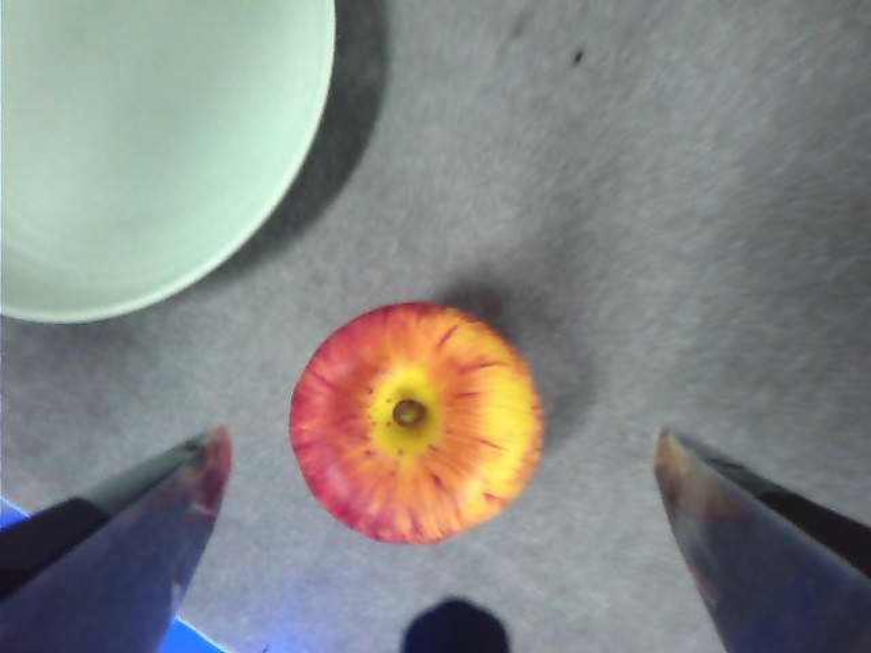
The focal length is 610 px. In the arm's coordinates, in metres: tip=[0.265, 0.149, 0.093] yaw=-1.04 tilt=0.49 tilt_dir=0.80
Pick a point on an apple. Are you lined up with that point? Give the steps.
Apple: at (415, 423)
Where the gripper would land: (457, 435)
Error right in the image ≈ -0.012 m
Error up in the image ≈ 0.002 m
Image right, in the arm's axes = (cos(yaw), sin(yaw)) = (cos(-1.04), sin(-1.04)) = (0.506, -0.862)
Image up, in the arm's axes = (-sin(yaw), cos(yaw)) = (0.862, 0.506)
Move = error right × image right + error up × image up = -0.012 × (0.506, -0.862) + 0.002 × (0.862, 0.506) = (-0.004, 0.011) m
Target = tip + move = (0.265, 0.149) + (-0.004, 0.011) = (0.261, 0.160) m
Distance to move = √((-0.004)² + 0.011²) = 0.012 m
Lined up (within 0.02 m)? 0.012 < 0.02, so yes
